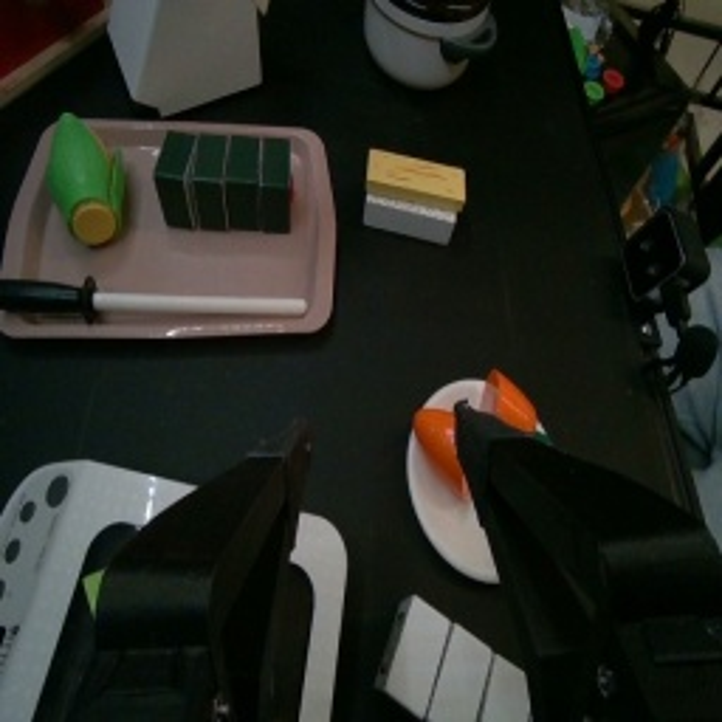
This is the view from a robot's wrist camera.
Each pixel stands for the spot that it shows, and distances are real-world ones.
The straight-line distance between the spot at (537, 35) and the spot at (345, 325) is 36.1 centimetres.
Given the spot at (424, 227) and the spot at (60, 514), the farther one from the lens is the spot at (424, 227).
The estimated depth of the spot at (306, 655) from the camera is 22.2 centimetres.
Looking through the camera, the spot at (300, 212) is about 35.1 centimetres away.
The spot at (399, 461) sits 29.3 centimetres from the camera.
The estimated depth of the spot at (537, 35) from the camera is 48.2 centimetres.
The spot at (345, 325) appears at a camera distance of 32.3 centimetres.
